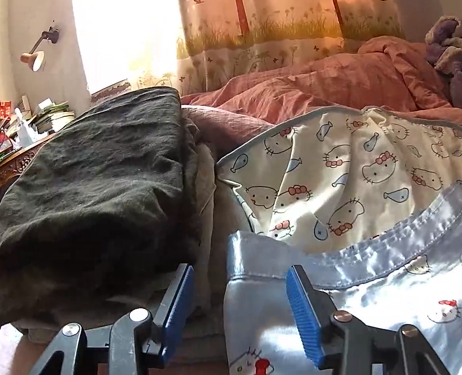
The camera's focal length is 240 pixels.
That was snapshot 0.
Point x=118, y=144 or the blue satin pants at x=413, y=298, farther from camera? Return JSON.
{"estimate": "point x=118, y=144"}
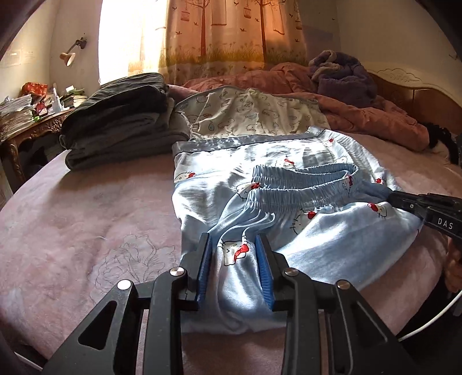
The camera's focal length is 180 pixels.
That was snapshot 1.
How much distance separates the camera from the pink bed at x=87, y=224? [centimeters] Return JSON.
{"estimate_cm": 14.6}
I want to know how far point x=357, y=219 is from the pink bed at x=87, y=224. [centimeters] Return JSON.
{"estimate_cm": 25.5}
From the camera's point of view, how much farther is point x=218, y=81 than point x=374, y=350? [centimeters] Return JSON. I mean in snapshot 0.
{"estimate_cm": 102.0}
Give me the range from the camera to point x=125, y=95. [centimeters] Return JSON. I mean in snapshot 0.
{"estimate_cm": 29.0}
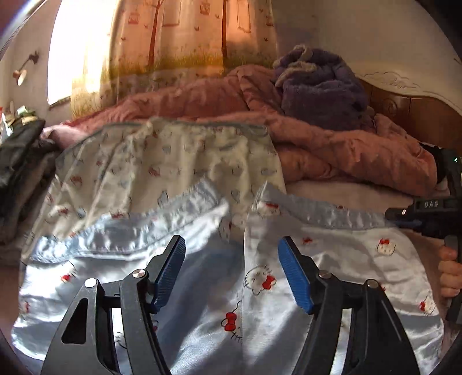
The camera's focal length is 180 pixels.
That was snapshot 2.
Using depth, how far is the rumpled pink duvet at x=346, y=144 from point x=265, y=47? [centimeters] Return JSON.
{"estimate_cm": 113.5}
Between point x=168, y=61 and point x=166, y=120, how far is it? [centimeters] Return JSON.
{"estimate_cm": 88.9}
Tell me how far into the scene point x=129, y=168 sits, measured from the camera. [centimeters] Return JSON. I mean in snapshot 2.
{"estimate_cm": 25.8}
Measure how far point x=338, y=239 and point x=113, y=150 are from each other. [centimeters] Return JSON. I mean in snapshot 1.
{"estimate_cm": 38.4}
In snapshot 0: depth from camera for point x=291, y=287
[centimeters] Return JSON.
{"estimate_cm": 10.2}
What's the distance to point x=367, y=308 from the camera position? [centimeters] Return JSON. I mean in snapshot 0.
{"estimate_cm": 14.2}
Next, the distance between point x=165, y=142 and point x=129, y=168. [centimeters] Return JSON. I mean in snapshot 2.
{"estimate_cm": 8.1}
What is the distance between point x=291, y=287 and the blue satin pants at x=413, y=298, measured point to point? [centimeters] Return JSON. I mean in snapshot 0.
{"estimate_cm": 12.0}
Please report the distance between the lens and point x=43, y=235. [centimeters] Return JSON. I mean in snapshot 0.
{"estimate_cm": 10.5}
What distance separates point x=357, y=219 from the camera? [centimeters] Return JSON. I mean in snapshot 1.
{"estimate_cm": 10.5}
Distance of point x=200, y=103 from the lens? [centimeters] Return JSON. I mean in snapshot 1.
{"estimate_cm": 46.8}
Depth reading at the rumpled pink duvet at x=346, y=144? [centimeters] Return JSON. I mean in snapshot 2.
{"estimate_cm": 31.9}
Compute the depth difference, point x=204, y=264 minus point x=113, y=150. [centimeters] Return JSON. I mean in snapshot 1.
{"estimate_cm": -21.2}
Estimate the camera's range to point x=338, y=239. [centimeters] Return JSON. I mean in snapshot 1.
{"estimate_cm": 10.0}
